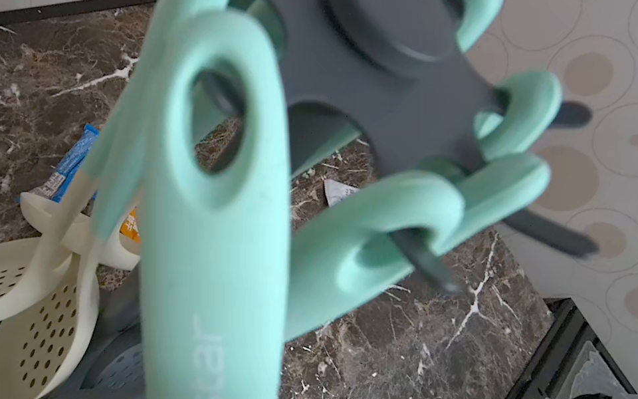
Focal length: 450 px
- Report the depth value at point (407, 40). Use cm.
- 8.7cm
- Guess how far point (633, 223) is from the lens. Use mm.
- 827mm
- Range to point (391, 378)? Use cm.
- 59.6cm
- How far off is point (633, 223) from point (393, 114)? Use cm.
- 86.7cm
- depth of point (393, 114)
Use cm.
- 8.6cm
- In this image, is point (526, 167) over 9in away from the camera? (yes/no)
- no
